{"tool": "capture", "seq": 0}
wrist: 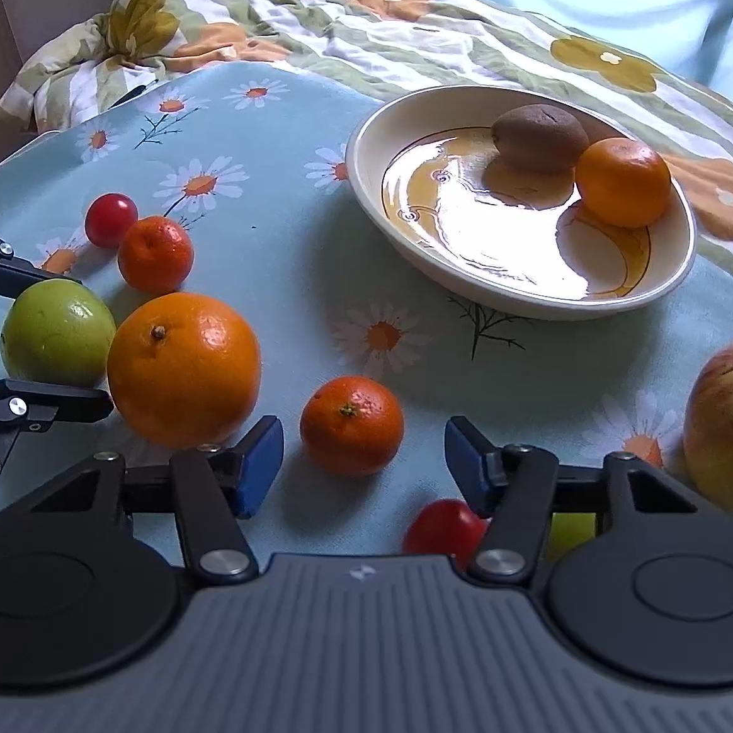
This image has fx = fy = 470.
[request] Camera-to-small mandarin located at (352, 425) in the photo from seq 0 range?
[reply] 150 mm
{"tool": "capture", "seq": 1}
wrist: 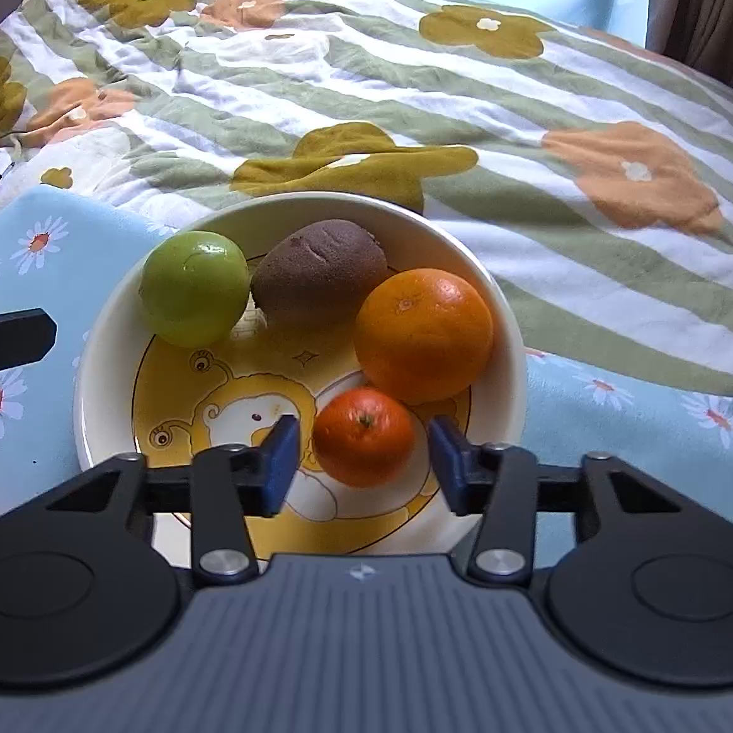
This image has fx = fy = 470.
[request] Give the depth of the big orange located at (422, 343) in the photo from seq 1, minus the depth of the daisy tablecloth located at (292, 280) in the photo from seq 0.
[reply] -49 mm
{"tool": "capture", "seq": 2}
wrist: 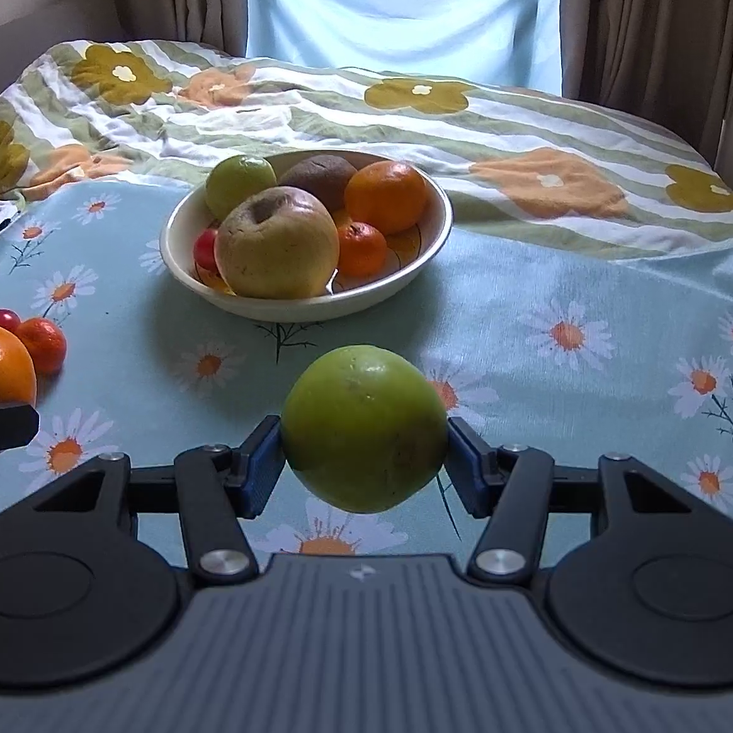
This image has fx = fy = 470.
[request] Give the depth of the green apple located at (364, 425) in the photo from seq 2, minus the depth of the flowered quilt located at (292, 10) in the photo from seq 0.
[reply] -828 mm
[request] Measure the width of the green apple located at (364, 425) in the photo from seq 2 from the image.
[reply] 44 mm
